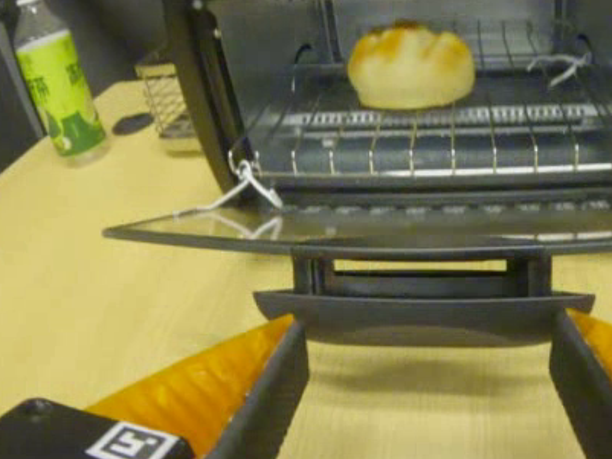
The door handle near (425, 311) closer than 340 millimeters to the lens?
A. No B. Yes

B

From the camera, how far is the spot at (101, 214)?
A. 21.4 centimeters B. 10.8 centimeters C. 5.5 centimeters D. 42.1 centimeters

D

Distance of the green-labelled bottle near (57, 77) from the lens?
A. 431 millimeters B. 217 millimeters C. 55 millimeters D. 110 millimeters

A

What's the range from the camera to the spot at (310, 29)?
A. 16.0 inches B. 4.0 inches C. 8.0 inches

A

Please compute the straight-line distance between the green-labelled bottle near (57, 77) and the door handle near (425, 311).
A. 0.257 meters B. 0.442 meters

B

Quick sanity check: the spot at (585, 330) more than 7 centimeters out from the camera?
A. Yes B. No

A

